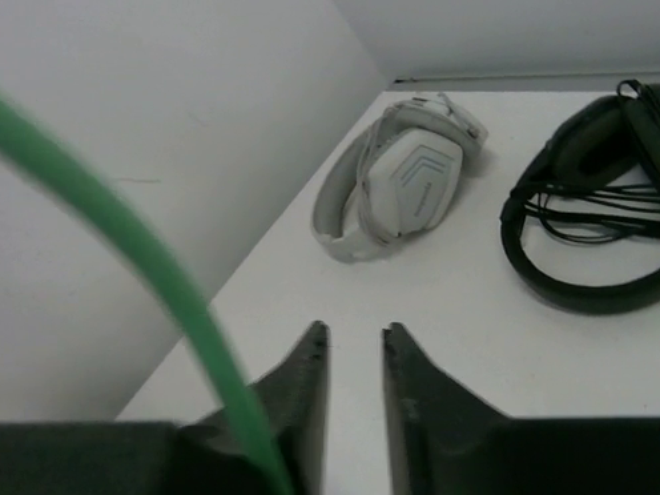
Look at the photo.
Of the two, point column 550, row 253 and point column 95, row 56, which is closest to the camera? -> Point column 550, row 253
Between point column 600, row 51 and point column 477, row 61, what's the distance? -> About 194 mm
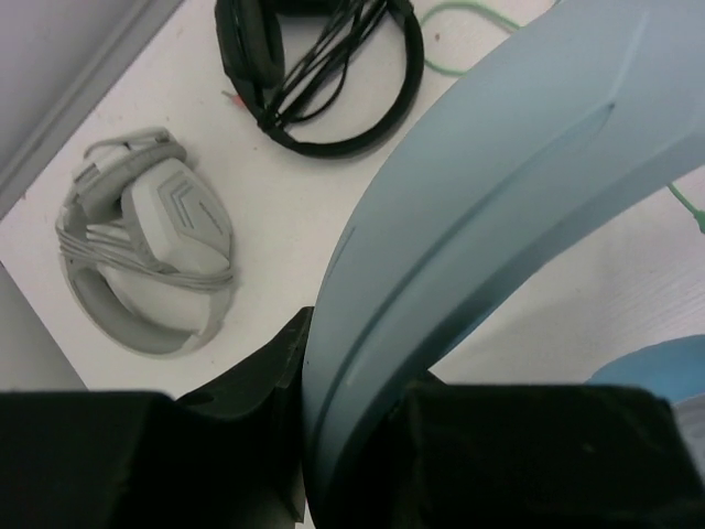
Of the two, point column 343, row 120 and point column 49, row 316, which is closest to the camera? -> Point column 343, row 120
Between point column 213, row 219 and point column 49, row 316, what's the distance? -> About 303 mm
